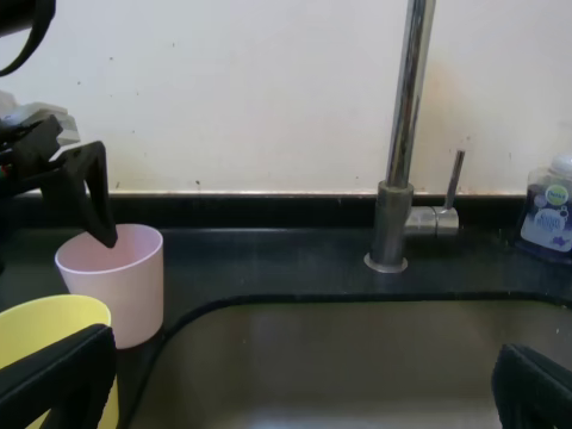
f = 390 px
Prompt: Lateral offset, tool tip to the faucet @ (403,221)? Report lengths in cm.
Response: Right by 9.7 centimeters

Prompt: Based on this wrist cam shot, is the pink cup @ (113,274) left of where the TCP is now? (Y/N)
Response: Y

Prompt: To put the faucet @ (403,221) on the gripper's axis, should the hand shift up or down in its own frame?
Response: Down

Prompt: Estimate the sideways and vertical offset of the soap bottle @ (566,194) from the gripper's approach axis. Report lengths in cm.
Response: Right by 28.3 centimeters; down by 10.6 centimeters

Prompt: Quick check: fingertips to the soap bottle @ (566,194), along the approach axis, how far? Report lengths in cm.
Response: 32.1 centimeters

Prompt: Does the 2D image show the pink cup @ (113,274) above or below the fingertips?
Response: Above

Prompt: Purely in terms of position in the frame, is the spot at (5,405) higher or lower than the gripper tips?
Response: Lower

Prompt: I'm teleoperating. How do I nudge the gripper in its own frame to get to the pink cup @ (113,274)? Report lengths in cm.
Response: Left by 13.9 centimeters; down by 9.4 centimeters; forward by 15.0 centimeters

